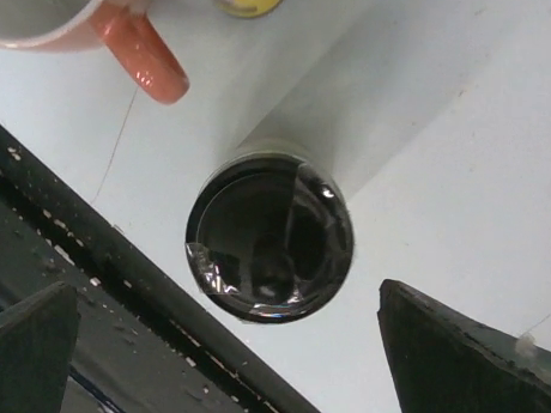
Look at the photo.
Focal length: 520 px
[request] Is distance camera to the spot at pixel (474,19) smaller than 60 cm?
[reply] Yes.
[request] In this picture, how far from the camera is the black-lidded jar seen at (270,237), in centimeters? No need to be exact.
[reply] The depth is 18 cm.
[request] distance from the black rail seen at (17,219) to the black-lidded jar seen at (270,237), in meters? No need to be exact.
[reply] About 0.19 m, straight-line.
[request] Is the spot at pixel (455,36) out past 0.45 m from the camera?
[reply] No.
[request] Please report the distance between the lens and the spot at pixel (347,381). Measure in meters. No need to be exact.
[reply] Somewhere near 0.31 m.
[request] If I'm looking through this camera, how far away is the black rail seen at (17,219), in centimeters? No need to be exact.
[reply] The camera is 29 cm from the black rail seen at (17,219).
